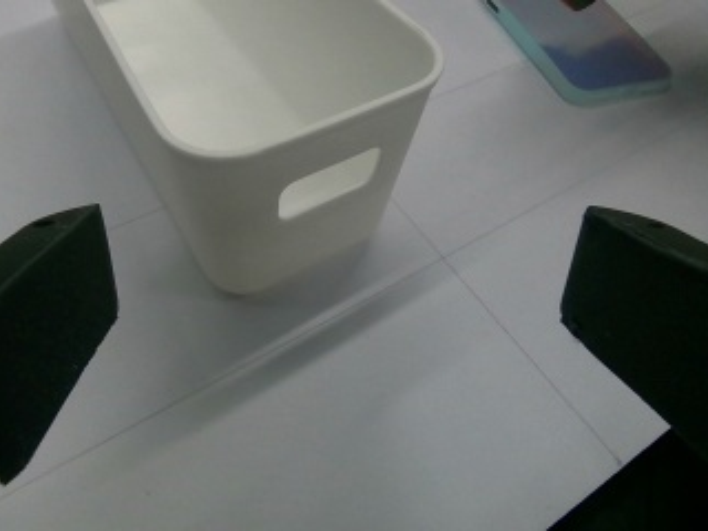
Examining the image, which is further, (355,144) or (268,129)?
(268,129)

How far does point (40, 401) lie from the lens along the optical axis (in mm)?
69

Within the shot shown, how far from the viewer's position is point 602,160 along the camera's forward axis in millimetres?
282

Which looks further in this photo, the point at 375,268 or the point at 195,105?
the point at 195,105

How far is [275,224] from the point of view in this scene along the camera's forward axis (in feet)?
0.549

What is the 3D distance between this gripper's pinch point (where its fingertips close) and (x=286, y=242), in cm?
7.8

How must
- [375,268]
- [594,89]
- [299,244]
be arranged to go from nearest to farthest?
1. [299,244]
2. [375,268]
3. [594,89]

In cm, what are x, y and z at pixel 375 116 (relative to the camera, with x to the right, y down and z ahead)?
(0.6, -4.5, 14.7)

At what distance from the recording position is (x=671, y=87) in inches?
12.83

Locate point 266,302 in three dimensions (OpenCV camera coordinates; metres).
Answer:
(-0.039, 0.016, 0.210)

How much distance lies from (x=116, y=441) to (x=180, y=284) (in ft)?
0.229

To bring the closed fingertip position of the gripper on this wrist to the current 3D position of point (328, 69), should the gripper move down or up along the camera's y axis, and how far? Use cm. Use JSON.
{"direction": "up", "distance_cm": 8.6}

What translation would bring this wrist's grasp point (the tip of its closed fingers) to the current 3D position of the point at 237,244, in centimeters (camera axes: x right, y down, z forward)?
(-3.6, -0.3, 6.1)

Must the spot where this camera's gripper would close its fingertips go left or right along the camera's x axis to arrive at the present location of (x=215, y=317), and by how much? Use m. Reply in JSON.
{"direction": "left", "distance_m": 0.054}

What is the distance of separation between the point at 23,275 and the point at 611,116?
326mm

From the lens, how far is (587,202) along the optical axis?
26.4 centimetres

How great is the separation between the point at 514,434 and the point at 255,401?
0.336 ft

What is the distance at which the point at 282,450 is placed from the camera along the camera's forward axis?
178mm

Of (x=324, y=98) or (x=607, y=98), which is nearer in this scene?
(x=324, y=98)

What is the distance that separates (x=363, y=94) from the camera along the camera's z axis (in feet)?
0.678

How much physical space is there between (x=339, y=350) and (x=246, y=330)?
40 millimetres

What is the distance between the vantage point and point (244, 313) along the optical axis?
20.6 cm

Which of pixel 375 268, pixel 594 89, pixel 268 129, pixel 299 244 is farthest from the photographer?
pixel 594 89

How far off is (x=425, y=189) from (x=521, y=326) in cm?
8.4

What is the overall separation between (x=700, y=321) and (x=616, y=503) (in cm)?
15.1

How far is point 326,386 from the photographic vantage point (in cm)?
19.4

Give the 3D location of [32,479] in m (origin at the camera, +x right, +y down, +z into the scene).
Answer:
(-0.115, 0.077, 0.161)
